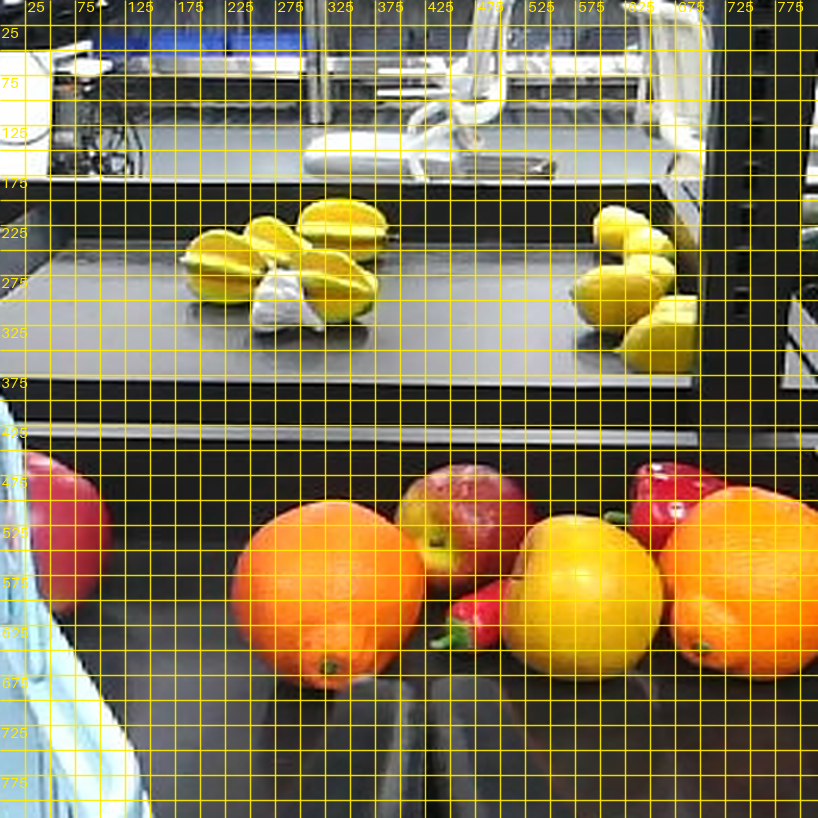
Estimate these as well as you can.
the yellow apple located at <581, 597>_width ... 2.8 inches
